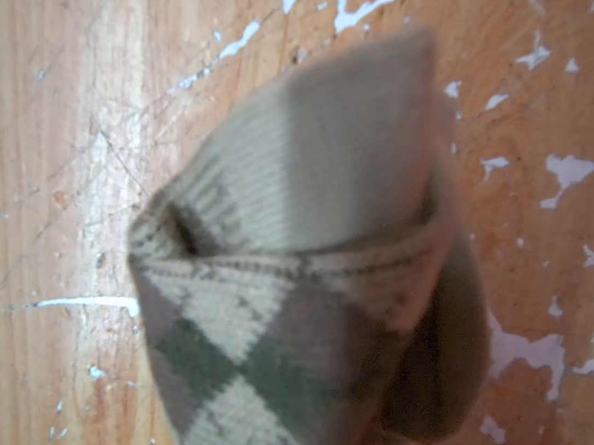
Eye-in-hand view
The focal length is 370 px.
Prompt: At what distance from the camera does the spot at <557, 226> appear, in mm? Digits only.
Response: 113

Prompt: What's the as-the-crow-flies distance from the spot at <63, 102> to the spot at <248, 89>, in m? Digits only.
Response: 0.052

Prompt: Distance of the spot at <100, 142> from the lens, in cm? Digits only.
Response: 9.9

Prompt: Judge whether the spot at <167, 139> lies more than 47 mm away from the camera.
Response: yes

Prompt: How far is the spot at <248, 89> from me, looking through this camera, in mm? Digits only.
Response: 101

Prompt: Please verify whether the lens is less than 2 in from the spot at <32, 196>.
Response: no

